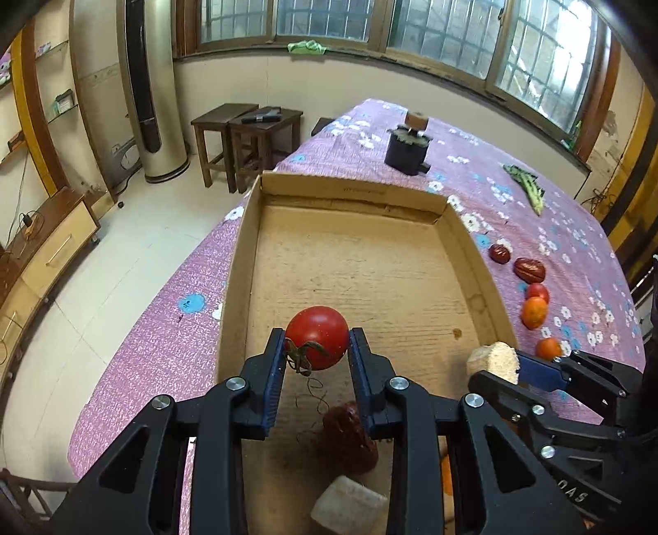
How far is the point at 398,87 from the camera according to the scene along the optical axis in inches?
38.46

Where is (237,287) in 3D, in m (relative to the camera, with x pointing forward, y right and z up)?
(0.156, -0.050, -0.011)

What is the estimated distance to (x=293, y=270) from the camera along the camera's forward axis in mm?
199

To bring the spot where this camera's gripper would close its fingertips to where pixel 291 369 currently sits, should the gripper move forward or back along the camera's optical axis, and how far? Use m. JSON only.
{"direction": "forward", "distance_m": 0.021}

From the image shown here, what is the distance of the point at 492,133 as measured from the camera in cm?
92.5

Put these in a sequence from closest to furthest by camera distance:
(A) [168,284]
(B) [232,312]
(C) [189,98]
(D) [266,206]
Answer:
(B) [232,312] → (A) [168,284] → (D) [266,206] → (C) [189,98]

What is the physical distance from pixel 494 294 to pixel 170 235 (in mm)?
1428

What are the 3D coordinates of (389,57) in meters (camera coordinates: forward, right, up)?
(0.890, 0.361, 1.055)

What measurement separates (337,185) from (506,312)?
7.47 inches

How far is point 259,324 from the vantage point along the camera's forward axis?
16.8cm

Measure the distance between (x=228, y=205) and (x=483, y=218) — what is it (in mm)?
1366

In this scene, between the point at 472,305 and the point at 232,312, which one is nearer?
the point at 232,312

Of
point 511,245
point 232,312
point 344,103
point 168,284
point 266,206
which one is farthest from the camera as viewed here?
point 344,103

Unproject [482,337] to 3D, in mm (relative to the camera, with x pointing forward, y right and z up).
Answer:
(180, 144, -59)

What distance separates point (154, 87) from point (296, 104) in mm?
923

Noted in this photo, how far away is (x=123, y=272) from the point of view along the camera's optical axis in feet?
3.417

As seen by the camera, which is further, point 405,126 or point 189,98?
point 189,98

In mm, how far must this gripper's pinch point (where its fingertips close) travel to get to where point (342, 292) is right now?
68

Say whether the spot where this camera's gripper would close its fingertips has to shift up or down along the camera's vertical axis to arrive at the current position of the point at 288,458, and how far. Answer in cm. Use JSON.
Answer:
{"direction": "down", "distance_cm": 7.5}

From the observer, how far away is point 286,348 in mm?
109

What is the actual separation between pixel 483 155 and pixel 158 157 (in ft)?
5.960

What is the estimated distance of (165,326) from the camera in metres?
0.162

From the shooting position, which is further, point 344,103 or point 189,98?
point 189,98

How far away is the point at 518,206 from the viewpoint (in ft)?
1.126

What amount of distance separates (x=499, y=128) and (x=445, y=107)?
30.7 centimetres

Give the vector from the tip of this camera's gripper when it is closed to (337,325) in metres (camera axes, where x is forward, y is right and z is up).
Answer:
(-0.020, 0.009, 0.010)

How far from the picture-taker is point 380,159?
1.155 feet
